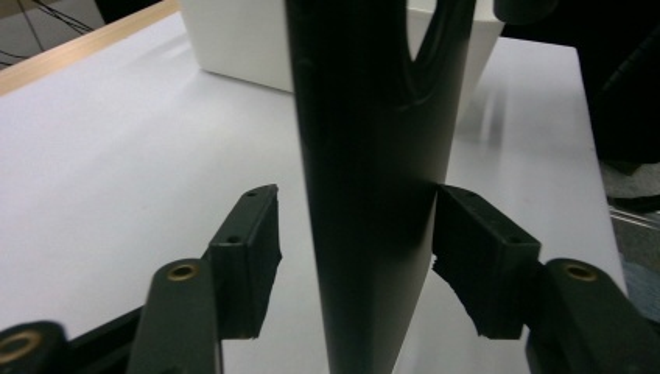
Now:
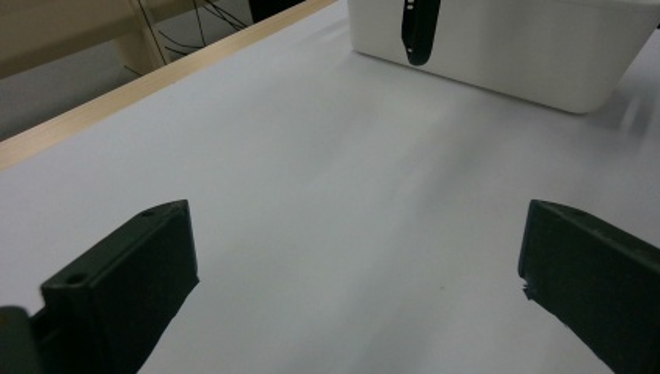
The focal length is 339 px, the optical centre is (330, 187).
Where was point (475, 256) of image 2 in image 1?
hidden
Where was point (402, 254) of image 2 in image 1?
[260, 355]
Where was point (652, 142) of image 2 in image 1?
[508, 153]
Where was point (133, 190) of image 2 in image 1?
out of view
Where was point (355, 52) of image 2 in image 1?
[203, 71]
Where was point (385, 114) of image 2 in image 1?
[238, 150]
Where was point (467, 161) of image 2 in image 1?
hidden
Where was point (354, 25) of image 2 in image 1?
[193, 40]
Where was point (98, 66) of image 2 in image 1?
out of view
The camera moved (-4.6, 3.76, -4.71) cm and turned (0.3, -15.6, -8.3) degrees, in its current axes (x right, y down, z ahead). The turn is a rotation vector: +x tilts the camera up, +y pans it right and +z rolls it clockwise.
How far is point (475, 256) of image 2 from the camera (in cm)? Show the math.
Same point in image 1: hidden, so can't triangulate
Depth ≈ 21.2 cm
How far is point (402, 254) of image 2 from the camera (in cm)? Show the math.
Same point in image 1: (260, 355)
Lens distortion: small
Corrected for the turn = (260, 355) rotated by (-0.3, 15.6, 8.3) degrees = (330, 348)
Shift in y = 348 - 254 = 94 px
Pixels from centre = 348 - 187 = 161 px
Depth = (focal length * move down - pixels from centre * move ahead) / shift = (339 * 3.76 - 161 * (-4.71)) / 94 = (1274.64 - (-758.31)) / 94 = 2032.95 / 94 = 21.6 cm
